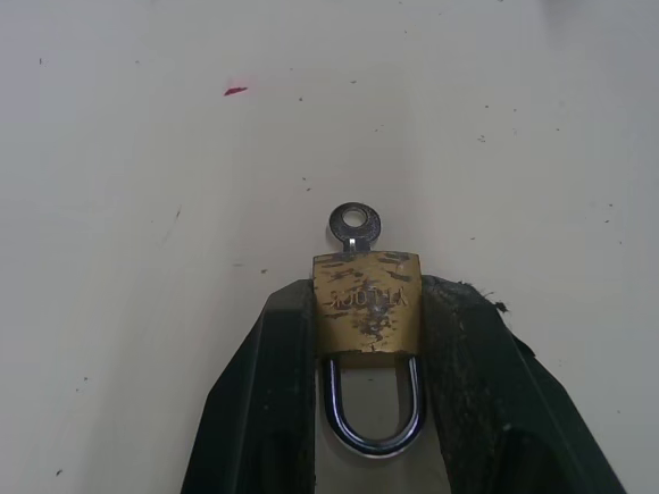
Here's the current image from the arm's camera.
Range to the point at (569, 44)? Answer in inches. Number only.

5.7

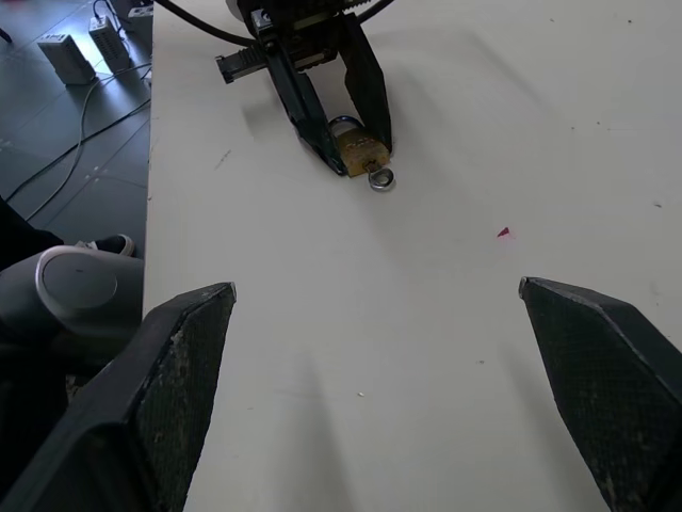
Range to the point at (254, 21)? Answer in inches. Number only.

8.4

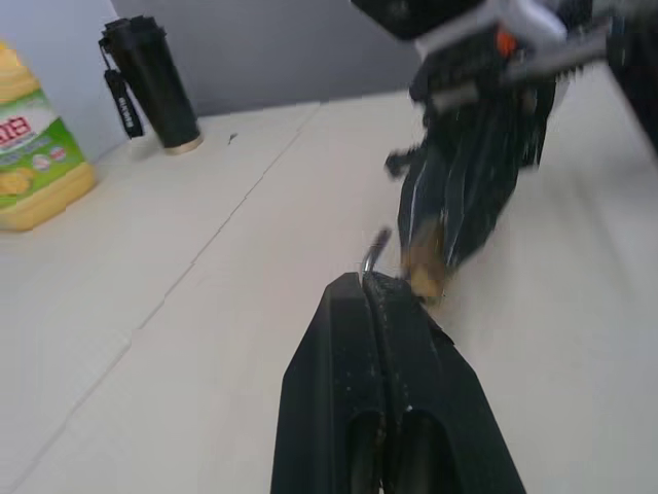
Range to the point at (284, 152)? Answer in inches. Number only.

20.4

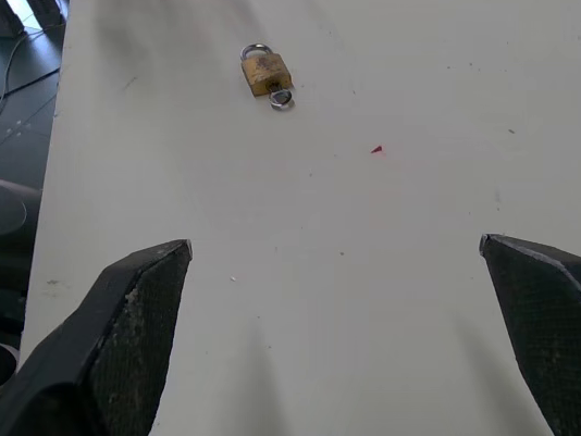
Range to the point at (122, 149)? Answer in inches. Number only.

8.7

